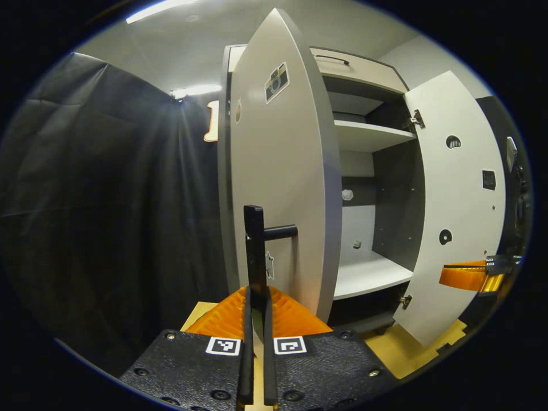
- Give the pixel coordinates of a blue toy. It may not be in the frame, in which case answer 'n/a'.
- n/a
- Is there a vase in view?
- no
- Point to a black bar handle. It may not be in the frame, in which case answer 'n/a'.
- (256, 251)
